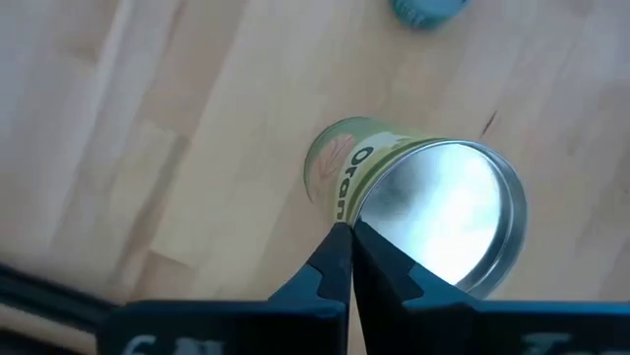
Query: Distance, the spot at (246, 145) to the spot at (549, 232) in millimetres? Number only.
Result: 305
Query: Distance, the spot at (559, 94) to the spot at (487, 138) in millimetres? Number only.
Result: 81
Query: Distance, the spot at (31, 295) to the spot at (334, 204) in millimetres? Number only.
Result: 296
